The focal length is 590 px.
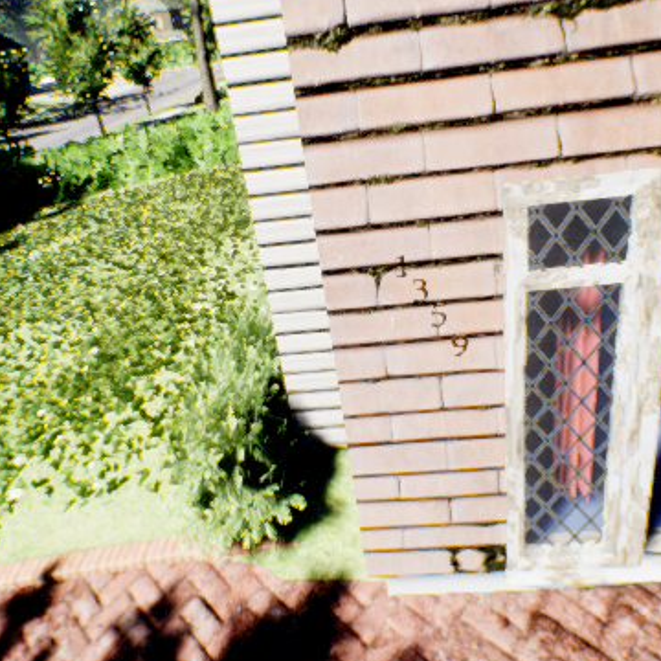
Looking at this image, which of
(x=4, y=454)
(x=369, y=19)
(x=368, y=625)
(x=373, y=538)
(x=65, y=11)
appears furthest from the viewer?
(x=65, y=11)

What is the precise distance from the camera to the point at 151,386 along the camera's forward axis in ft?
18.1

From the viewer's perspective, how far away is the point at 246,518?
3846mm

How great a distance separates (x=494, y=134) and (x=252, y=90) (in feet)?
5.39

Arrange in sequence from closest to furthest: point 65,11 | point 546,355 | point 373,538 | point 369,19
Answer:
point 369,19 → point 546,355 → point 373,538 → point 65,11

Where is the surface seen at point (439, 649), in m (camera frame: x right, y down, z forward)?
(0.61, 1.77, 3.48)

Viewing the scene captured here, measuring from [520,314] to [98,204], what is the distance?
15.1 metres

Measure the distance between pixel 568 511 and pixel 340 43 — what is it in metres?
3.10

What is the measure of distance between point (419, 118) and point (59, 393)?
535cm

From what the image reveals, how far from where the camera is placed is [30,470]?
5629 mm

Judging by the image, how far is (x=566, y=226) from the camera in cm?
287

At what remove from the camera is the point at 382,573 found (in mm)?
3561

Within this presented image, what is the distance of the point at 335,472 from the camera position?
4.55 m

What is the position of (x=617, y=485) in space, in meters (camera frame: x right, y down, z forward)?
(1.51, 0.80, 3.18)

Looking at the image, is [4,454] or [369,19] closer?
[369,19]

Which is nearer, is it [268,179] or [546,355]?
[546,355]

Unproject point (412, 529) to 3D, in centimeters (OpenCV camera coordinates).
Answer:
(45, 109, 337)

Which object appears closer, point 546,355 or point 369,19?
point 369,19

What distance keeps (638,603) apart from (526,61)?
306 centimetres

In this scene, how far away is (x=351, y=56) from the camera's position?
2.16m

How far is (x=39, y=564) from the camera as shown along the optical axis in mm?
4560

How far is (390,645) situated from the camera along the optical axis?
11.6ft

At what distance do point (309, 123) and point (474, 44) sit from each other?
0.69 meters
